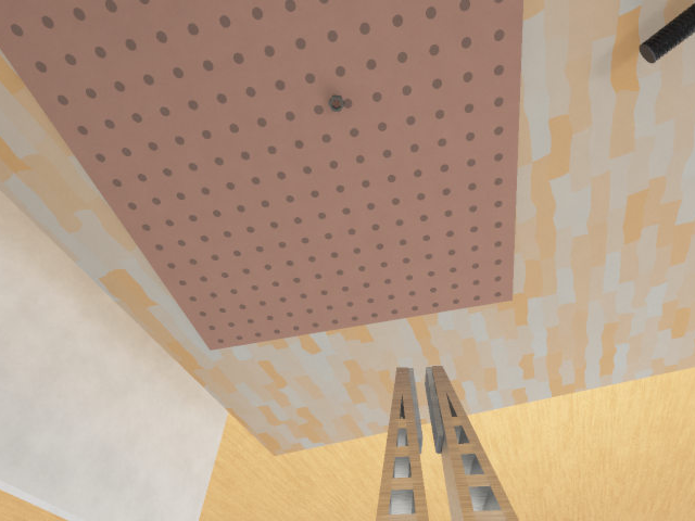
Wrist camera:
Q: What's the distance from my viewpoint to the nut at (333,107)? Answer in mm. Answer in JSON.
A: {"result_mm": 359}
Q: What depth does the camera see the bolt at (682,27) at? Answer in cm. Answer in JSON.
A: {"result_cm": 29.3}
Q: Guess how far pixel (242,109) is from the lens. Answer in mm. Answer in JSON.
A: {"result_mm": 366}
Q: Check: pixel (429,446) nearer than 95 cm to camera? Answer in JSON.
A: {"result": false}
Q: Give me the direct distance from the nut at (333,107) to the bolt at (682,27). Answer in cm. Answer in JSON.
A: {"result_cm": 29.0}
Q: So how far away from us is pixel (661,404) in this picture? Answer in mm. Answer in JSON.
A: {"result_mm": 2088}
